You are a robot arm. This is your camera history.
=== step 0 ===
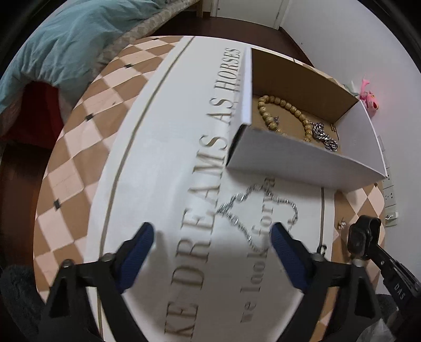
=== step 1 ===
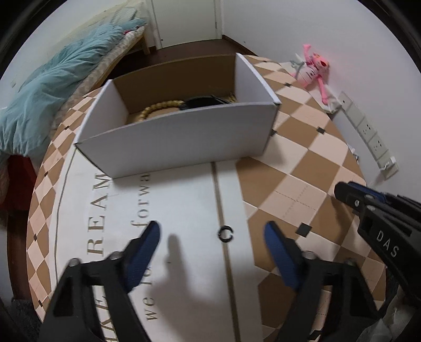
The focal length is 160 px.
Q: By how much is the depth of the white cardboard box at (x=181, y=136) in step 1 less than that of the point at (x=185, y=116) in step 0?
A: 45 millimeters.
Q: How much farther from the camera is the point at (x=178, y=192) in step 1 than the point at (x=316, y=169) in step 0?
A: 33 millimeters.
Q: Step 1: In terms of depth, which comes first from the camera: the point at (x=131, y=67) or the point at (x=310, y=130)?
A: The point at (x=310, y=130).
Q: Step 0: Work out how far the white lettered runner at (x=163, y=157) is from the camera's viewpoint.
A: 155 millimeters.
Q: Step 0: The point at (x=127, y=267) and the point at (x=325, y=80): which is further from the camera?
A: The point at (x=325, y=80).
